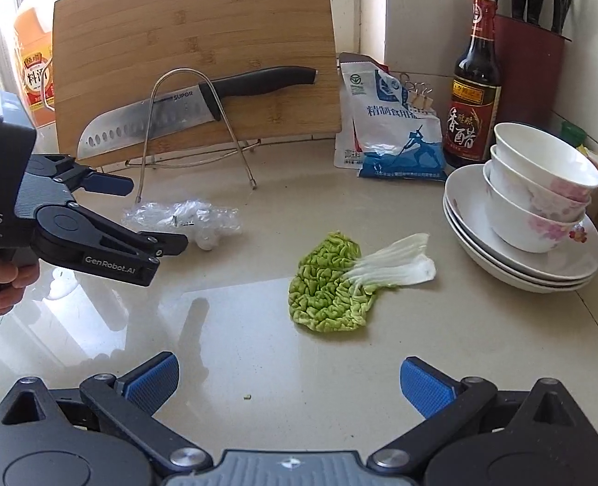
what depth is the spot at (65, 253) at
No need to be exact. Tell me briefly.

About 0.17 m.

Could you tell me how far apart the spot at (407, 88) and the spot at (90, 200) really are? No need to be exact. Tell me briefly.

My estimate is 0.46 m.

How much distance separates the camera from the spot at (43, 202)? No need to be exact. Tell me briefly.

I'd say 0.18 m.

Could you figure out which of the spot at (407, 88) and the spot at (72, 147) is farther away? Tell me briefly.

Farther: the spot at (407, 88)

